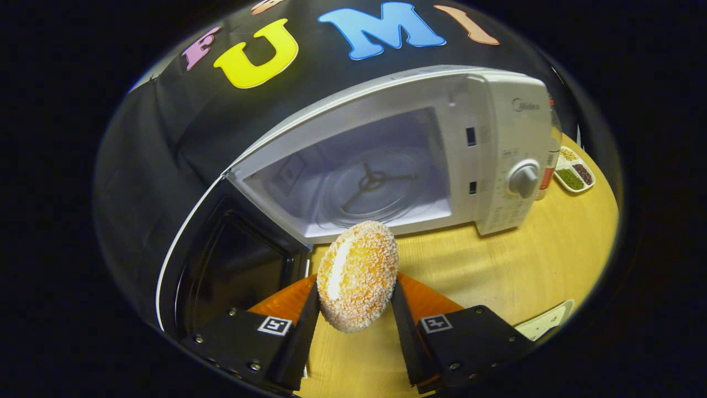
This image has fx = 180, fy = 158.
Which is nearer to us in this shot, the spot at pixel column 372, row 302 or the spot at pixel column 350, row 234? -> The spot at pixel column 372, row 302.
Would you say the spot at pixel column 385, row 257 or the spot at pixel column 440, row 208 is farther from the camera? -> The spot at pixel column 440, row 208.
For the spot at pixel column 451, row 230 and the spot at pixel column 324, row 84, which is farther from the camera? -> The spot at pixel column 324, row 84.
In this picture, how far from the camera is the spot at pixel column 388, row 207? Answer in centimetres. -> 29.5 centimeters.
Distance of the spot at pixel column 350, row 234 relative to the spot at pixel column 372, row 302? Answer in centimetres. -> 5.6 centimeters.
